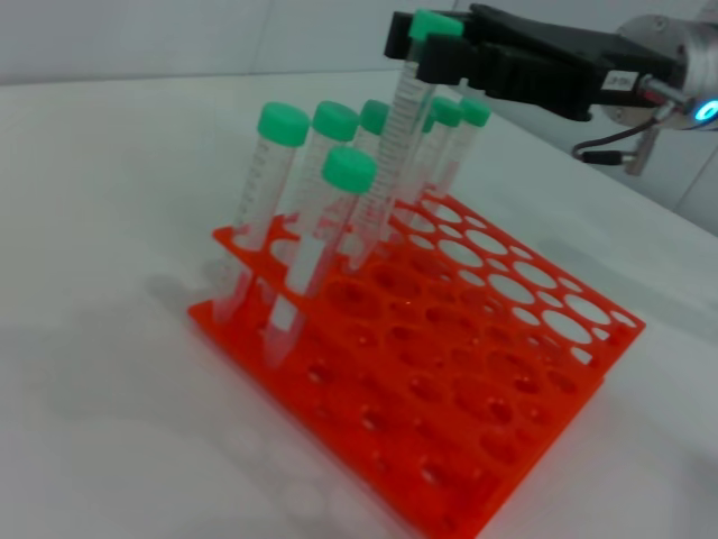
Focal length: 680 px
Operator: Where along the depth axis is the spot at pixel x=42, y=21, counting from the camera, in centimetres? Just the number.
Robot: 47.6
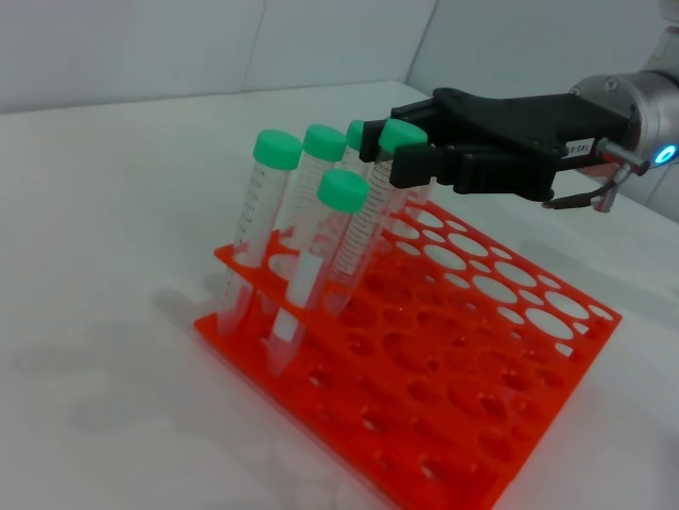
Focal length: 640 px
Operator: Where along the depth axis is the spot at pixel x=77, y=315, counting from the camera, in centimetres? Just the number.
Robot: 33.1
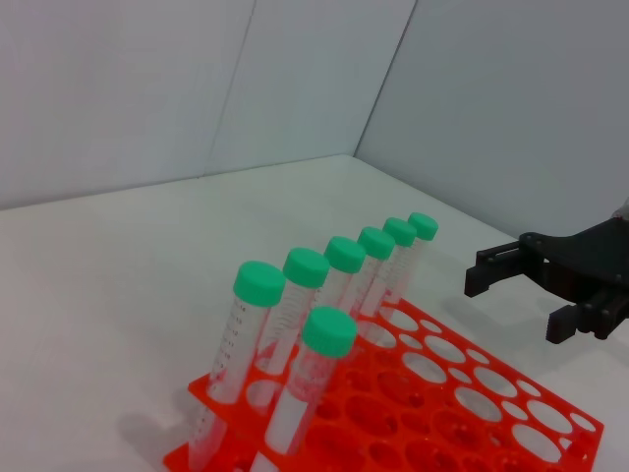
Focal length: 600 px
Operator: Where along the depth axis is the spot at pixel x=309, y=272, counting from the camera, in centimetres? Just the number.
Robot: 27.6
